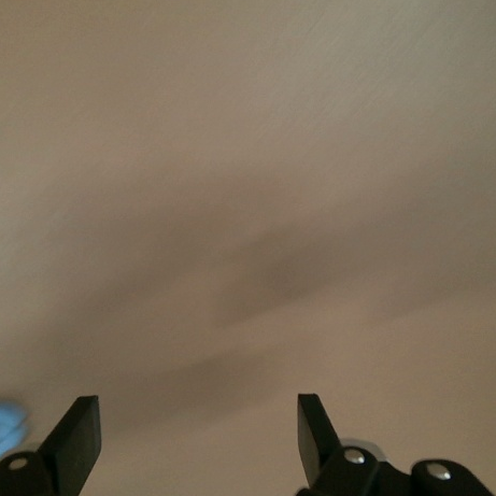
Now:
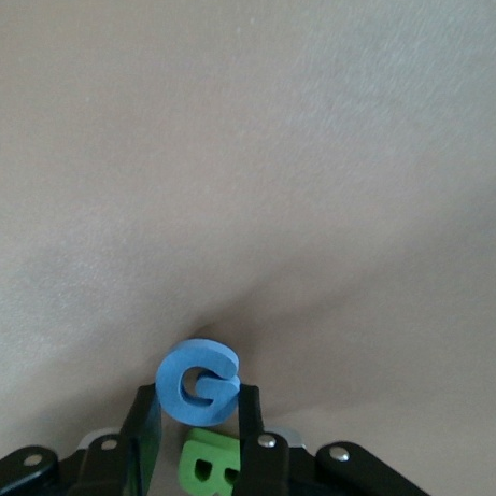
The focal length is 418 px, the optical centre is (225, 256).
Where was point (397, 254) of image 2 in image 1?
[116, 353]
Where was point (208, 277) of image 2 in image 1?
out of view
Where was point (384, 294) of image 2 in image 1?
[109, 376]
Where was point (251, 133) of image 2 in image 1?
[19, 268]
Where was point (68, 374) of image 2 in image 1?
out of view
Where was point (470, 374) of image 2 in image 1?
[163, 428]
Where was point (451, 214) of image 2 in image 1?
[149, 332]
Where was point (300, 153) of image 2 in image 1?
[52, 284]
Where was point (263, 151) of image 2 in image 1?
[27, 280]
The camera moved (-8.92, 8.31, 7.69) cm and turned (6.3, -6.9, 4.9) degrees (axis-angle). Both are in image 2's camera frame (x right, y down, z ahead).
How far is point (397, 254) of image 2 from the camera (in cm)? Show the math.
Match in image 1: (116, 353)
Lens distortion: small
With the camera's turn undone = (116, 353) rotated by (-6.3, 6.9, -4.9) degrees = (176, 407)
Shift in x = 176 - 397 = -221 px
Pixels from centre = 176 - 225 = -49 px
Depth = (focal length * move right - pixels from centre * move ahead) / shift = (418 * (-8.92) - (-49) * 7.69) / (-221) = (-3728.56 - (-376.81)) / (-221) = -3351.75 / (-221) = 15.2 cm
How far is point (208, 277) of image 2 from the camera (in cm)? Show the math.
Match in image 1: out of view, so can't triangulate
Depth by eye ~ 16.1 cm
